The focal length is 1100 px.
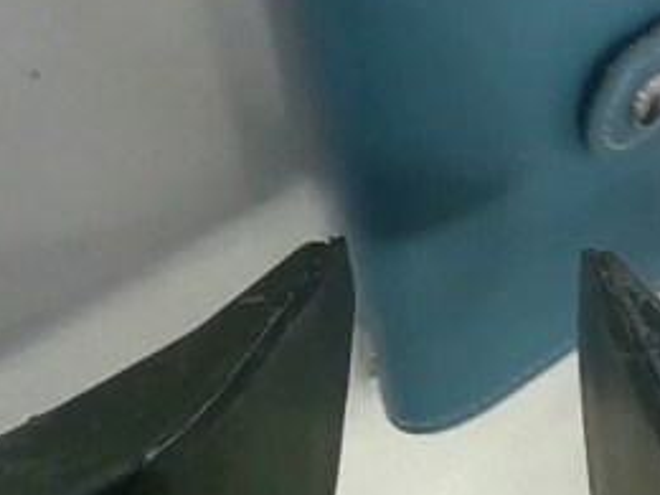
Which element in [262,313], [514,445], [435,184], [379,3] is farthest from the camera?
[514,445]

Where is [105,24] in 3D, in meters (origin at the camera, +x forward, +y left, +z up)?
(0.140, 0.027, 0.028)

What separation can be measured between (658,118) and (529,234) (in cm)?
2.8

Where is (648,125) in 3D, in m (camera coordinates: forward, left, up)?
(0.170, -0.051, 0.019)

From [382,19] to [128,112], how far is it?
0.035 m

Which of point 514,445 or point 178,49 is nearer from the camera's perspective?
point 178,49

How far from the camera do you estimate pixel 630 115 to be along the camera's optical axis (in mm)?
166

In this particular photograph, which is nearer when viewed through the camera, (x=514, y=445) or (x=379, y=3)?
(x=379, y=3)

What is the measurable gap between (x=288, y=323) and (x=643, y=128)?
83 mm

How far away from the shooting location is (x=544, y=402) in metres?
0.234

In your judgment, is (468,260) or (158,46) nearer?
(158,46)

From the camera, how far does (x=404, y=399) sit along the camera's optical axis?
18.5cm

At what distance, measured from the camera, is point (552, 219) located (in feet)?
0.572

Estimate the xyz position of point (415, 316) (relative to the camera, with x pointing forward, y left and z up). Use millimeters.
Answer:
(173, -14, -10)

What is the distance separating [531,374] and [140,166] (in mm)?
81

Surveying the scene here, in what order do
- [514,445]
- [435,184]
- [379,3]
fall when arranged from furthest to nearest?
[514,445], [435,184], [379,3]

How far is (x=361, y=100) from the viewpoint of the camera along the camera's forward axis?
147 mm

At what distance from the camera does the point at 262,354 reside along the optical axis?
0.104 metres

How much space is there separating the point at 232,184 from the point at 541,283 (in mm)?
55

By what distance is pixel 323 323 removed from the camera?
0.128 meters

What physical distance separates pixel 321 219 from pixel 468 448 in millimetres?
76

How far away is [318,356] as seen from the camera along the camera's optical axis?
126mm

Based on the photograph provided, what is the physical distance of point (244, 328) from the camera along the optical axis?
11.1 cm
